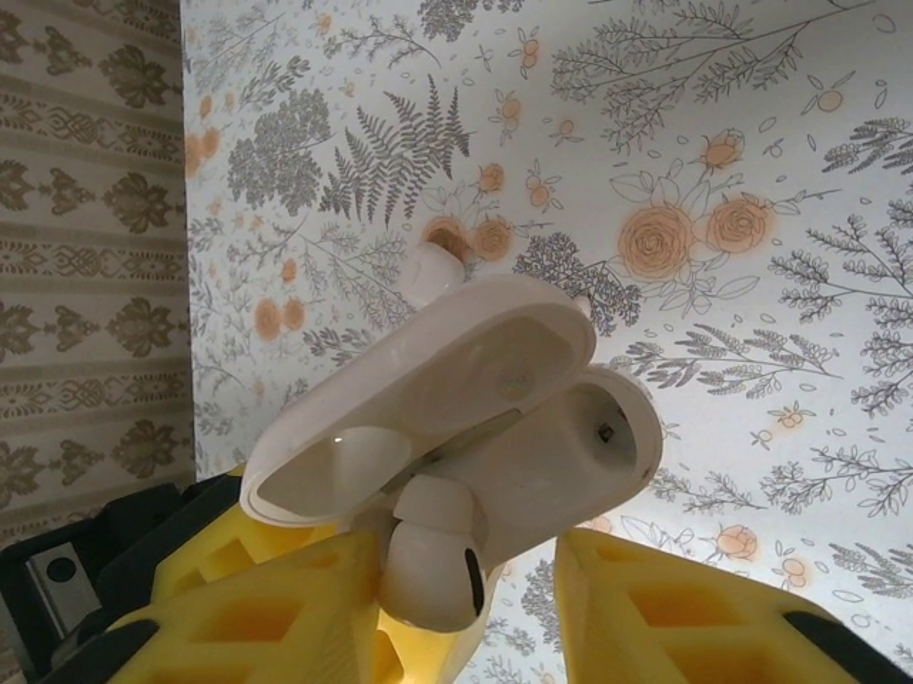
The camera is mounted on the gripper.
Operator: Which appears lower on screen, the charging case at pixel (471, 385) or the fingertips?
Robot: The fingertips
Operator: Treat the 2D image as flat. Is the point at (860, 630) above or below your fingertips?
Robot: Below
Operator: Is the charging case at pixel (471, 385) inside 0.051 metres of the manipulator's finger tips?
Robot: Yes
